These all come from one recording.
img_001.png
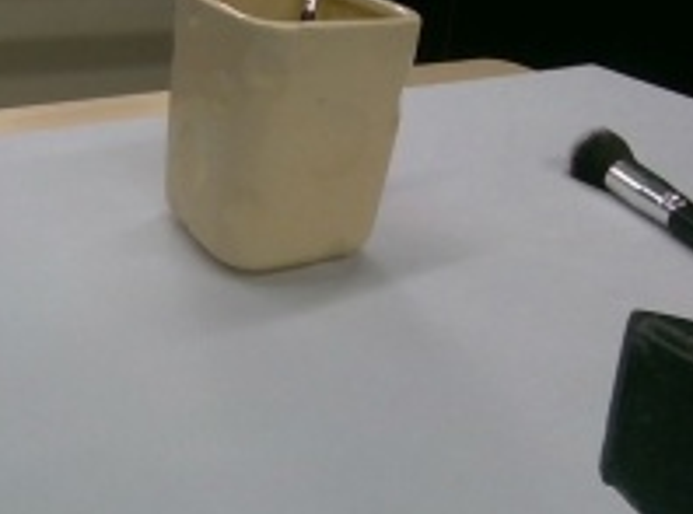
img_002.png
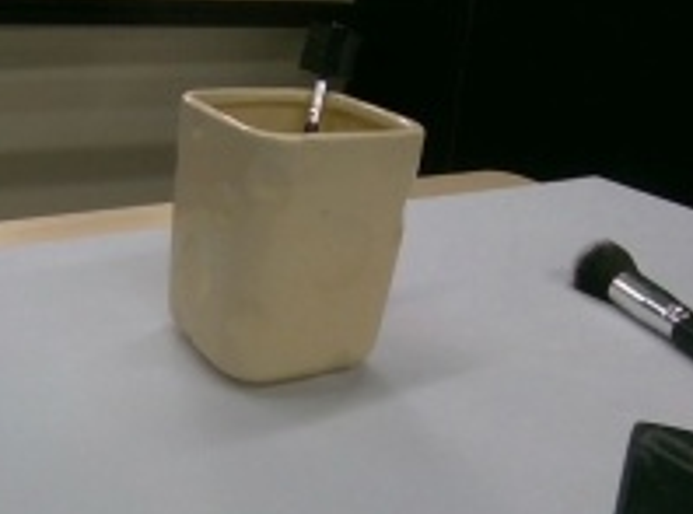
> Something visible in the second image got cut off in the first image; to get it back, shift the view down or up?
up
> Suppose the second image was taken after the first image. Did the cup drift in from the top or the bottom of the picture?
the top
